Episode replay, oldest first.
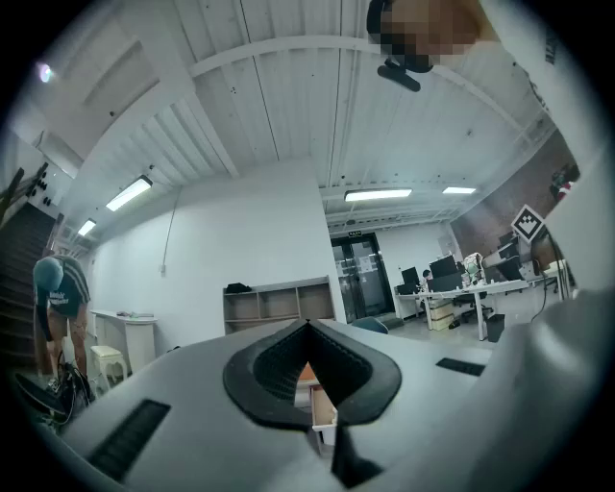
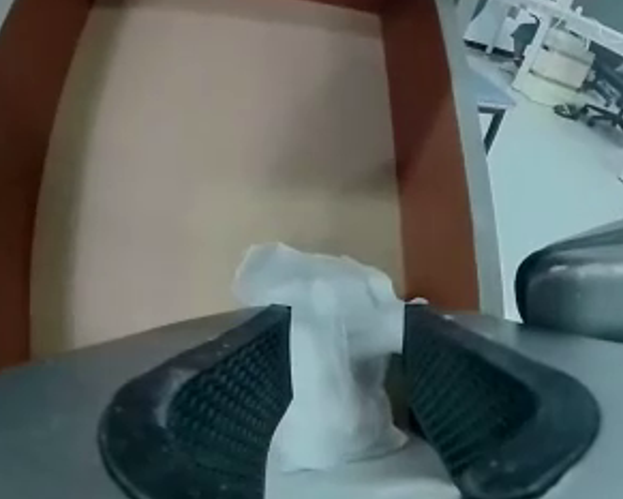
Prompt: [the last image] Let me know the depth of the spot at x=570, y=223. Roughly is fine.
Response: 1.2 metres.

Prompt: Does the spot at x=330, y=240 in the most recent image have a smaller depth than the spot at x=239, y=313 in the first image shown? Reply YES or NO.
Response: YES.

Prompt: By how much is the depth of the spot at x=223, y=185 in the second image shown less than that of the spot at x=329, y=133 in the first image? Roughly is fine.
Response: 1.3 metres.

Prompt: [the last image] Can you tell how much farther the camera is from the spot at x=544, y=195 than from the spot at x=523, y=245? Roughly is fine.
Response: 0.2 metres.

